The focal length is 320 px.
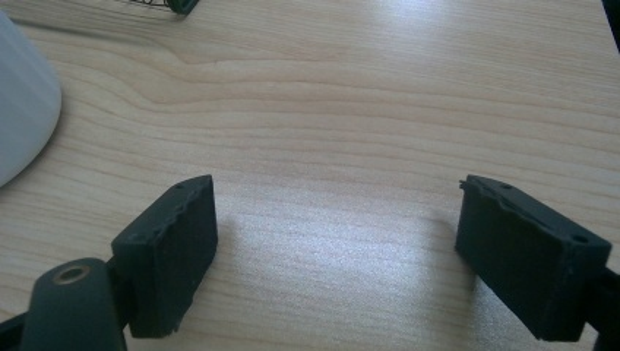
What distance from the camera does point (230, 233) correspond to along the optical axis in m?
0.11

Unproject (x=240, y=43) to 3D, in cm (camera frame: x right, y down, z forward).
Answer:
(-3.3, -6.3, 15.2)

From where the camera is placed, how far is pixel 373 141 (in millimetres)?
124

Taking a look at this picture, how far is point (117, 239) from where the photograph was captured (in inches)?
2.35

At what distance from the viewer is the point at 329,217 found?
10.9 centimetres

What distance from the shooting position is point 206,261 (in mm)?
83

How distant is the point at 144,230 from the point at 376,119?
9.6 centimetres

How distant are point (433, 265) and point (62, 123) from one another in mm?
151

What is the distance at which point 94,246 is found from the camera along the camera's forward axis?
10.4 centimetres

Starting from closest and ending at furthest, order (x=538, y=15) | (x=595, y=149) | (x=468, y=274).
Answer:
(x=468, y=274), (x=595, y=149), (x=538, y=15)

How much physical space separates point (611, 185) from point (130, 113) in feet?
0.61

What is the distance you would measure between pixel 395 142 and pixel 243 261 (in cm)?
7.1

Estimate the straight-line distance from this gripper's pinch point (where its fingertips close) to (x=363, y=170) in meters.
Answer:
0.01

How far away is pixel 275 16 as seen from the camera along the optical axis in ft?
0.53

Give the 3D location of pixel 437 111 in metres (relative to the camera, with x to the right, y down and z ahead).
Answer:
(0.053, -0.026, 0.131)

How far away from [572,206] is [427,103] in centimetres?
6.3

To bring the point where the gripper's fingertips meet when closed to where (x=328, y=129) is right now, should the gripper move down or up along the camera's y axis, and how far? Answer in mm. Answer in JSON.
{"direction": "up", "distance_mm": 25}

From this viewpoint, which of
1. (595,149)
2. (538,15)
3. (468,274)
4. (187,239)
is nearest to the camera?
(187,239)

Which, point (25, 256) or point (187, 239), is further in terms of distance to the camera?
point (25, 256)

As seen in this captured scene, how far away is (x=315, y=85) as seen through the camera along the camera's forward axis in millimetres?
138

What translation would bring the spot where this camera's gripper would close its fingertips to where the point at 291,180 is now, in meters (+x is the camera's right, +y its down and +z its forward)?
(-0.015, -0.005, 0.003)

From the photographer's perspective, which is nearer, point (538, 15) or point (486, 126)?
point (486, 126)

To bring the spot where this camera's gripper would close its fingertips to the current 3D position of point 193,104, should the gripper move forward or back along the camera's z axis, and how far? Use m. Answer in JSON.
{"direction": "forward", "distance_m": 0.021}

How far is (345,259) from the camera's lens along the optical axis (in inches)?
4.01

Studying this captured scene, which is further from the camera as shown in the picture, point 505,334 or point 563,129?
point 563,129

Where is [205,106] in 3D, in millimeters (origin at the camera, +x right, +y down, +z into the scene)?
(-44, -29, 133)

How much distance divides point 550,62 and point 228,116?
147mm
